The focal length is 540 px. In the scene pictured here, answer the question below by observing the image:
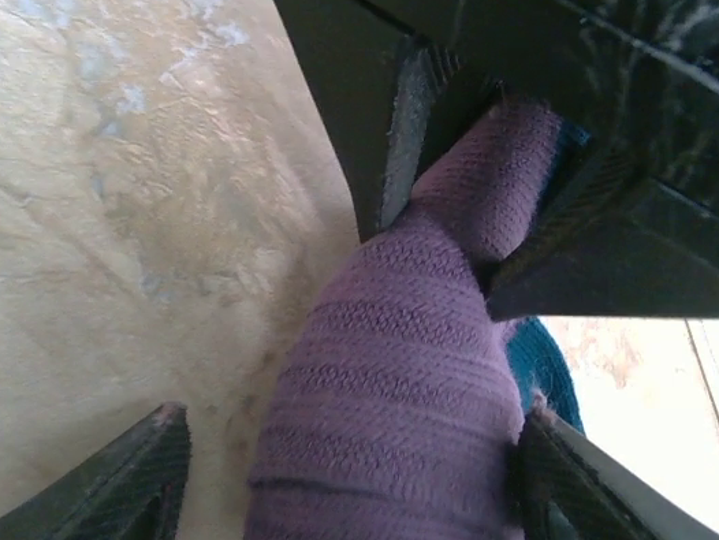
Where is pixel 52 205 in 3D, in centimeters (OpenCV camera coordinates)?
(-5.4, -1.1, 9.2)

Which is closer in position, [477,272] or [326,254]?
[477,272]

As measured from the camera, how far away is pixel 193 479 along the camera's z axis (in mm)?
101

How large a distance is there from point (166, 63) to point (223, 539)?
96mm

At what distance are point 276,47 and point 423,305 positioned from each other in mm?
84

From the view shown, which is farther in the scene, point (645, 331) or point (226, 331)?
point (645, 331)

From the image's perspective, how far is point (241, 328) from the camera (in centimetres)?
11.3

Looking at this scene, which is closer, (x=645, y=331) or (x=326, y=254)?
(x=326, y=254)

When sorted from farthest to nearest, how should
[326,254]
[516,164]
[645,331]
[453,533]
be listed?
1. [645,331]
2. [326,254]
3. [516,164]
4. [453,533]

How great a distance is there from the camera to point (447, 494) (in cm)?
7.8

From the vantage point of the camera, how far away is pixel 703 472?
278 mm

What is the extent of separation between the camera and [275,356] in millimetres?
118

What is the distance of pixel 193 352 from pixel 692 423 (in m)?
0.28

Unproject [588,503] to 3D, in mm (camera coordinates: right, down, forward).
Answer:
(29, 29, 69)

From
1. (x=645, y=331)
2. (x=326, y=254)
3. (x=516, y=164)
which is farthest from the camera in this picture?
(x=645, y=331)

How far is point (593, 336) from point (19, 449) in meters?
0.20

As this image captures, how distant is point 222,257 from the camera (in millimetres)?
113

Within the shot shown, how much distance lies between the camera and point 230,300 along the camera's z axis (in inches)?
4.43

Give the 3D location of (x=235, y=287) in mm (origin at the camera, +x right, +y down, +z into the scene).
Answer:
(-26, 4, 114)

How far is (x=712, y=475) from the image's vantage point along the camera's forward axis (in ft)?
0.94

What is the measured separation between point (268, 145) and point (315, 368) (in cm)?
6.3

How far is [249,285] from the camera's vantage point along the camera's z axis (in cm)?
11.6

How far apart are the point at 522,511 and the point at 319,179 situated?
86 mm
